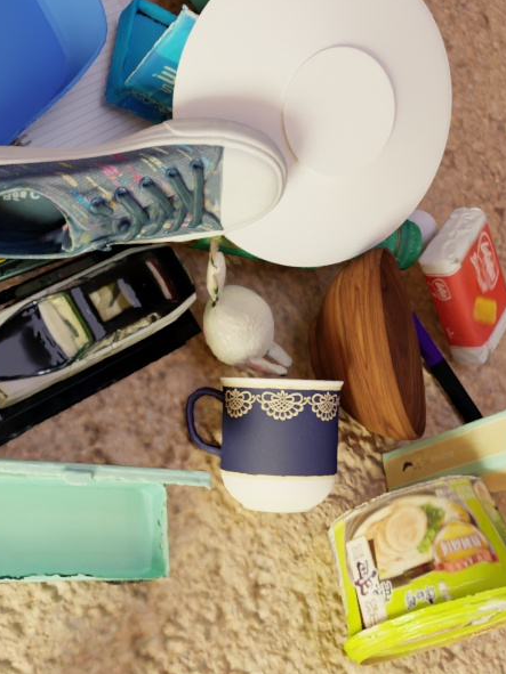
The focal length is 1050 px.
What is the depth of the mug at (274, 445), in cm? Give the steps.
Edge pixels: (185, 424), (339, 424)
True size ≈ 10.7 cm
Size in pixels = 339 - 185 = 154 px
Distance from the camera = focal length × true size / size in pixels = 1050 × 10.7 / 154 = 73.0 cm
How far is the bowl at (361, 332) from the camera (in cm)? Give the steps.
Edge pixels: (374, 248), (412, 441)
True size ≈ 15.0 cm
Size in pixels = √((412 - 374)² + (441 - 248)²) = 197 px
Distance from the camera = focal length × true size / size in pixels = 1050 × 15.0 / 197 = 79.9 cm
